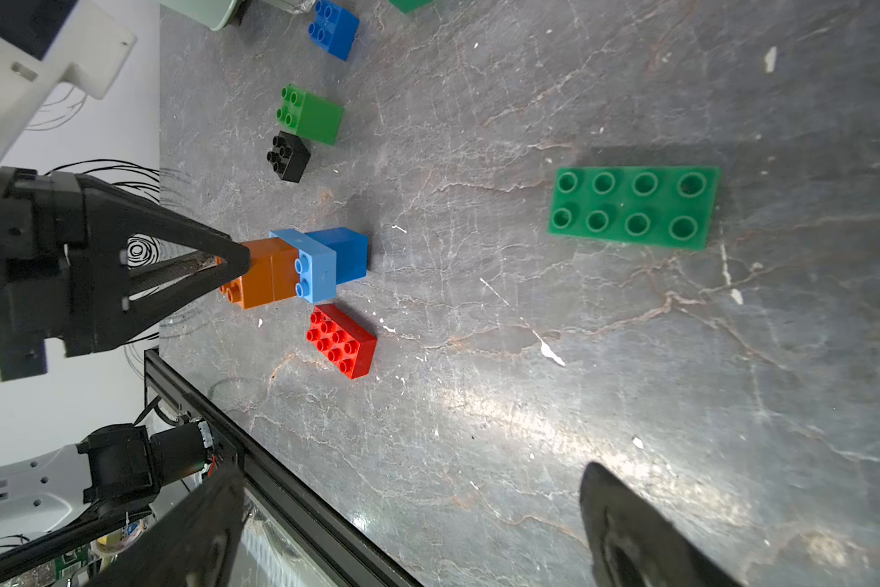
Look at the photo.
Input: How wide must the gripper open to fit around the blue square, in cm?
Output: Something like 3.6 centimeters.
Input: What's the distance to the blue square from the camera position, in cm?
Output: Estimated at 28.6 centimeters.
